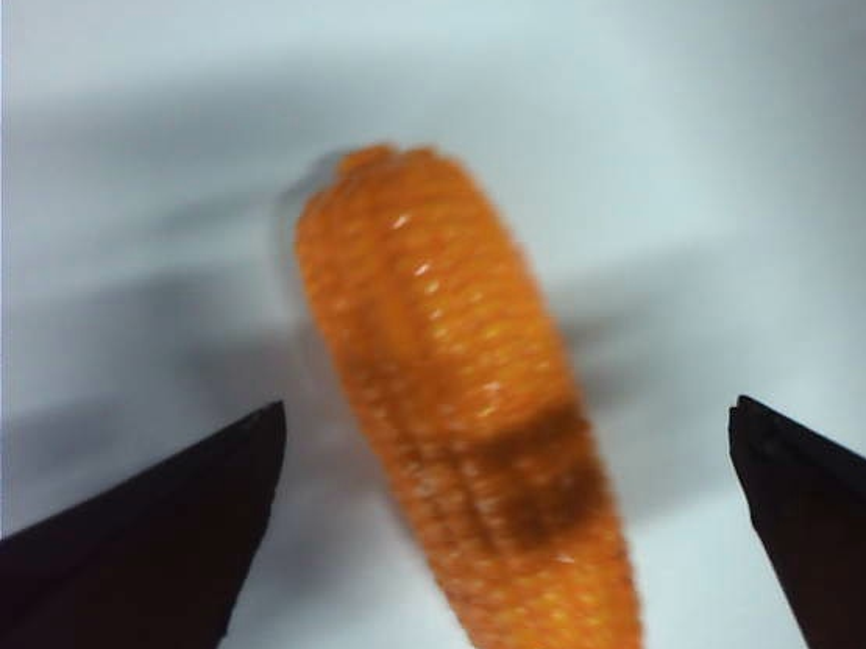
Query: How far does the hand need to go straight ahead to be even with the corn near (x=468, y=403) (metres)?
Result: 0.020
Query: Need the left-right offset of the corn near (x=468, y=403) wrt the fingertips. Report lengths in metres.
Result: left by 0.009
